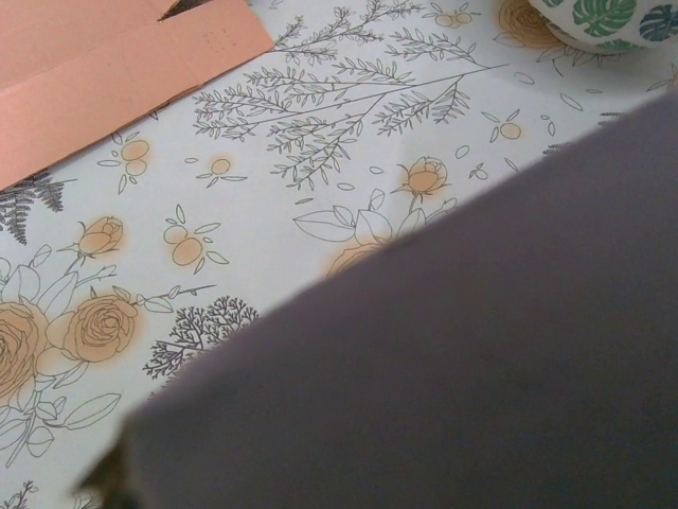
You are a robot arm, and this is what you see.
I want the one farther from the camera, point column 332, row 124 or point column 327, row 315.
Point column 332, row 124.
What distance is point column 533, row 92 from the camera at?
19.6 cm.
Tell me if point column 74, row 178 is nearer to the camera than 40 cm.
Yes.
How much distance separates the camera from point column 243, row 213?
17.5 cm.
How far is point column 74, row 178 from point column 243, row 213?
8.2 cm.
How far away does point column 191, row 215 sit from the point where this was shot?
17.6 cm.
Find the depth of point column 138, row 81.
19.5 cm.
